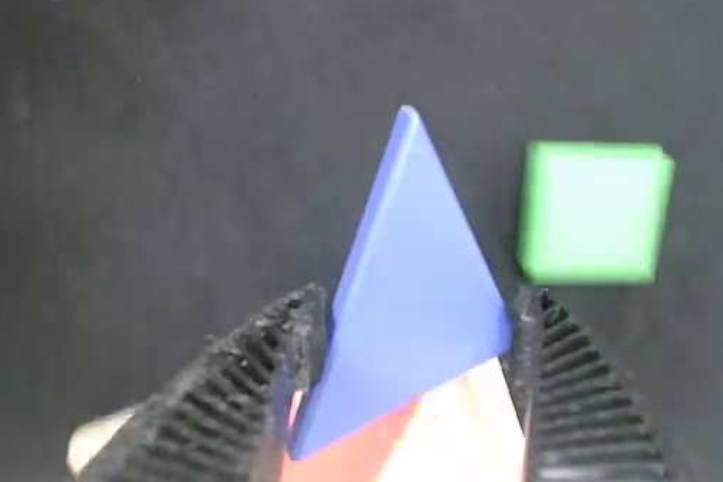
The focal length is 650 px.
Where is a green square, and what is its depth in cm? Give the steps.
Pixel: (596, 208)
Edges: (517, 212), (665, 215)
Apparent size = √((665 - 517)² + (215 - 212)²) = 148 px
Physical size ≈ 3.9 cm
Depth = focal length · physical size / apparent size = 650 · 3.9 / 148 = 17.1 cm
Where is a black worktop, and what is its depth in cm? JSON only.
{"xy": [144, 102], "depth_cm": 16.1}
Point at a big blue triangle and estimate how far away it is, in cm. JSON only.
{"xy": [410, 267], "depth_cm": 12.3}
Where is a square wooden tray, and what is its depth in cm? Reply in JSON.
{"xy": [465, 461], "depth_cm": 19.9}
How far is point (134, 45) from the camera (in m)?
0.157
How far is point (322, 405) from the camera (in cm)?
12.6
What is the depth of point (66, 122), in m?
0.159
